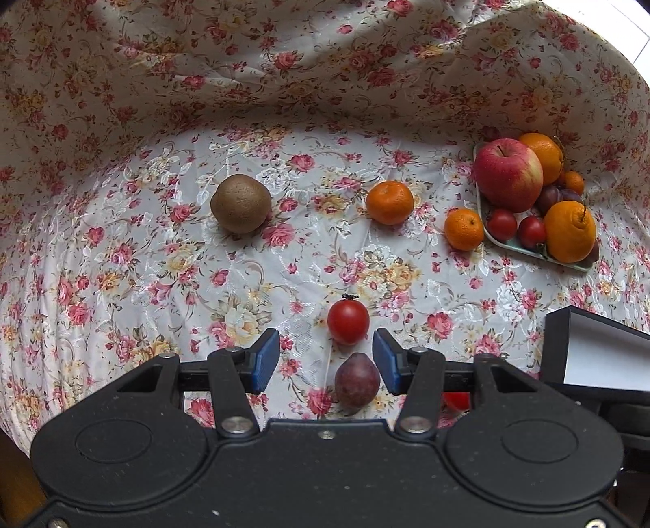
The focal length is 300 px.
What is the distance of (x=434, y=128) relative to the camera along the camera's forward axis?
0.329 meters

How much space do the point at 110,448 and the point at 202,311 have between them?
212mm

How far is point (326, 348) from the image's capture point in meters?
0.240

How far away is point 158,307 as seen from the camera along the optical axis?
244mm

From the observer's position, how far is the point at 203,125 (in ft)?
1.066

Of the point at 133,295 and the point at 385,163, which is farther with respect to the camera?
the point at 385,163

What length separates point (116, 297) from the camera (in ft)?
0.799

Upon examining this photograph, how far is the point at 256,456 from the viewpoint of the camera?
0.051m

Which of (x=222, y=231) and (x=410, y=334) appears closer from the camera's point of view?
(x=410, y=334)

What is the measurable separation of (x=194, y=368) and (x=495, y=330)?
0.259 meters

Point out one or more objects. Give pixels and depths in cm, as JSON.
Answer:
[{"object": "plum", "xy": [358, 380], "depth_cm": 20.7}]

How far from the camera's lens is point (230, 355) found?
0.311ft

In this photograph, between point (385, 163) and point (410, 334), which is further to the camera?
point (385, 163)

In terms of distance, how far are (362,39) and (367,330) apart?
0.271 meters

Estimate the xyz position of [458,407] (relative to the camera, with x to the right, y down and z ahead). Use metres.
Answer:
(0.103, 0.113, 0.206)

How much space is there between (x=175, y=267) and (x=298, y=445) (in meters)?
0.247

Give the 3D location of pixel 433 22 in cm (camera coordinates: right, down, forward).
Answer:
(10.6, -24.4, 21.9)

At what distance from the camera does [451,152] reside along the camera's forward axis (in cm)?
31.6
